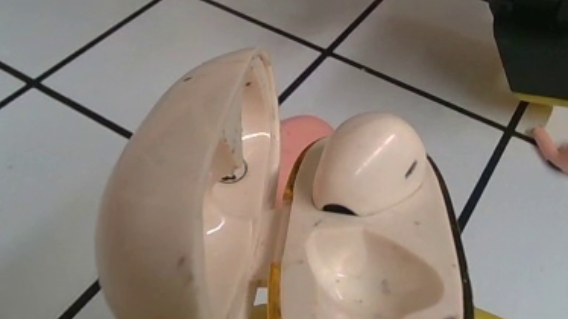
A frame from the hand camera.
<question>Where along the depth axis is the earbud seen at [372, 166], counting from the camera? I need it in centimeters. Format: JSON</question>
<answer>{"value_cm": 7.9}</answer>
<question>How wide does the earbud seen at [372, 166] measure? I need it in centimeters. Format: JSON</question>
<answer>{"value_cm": 1.5}</answer>
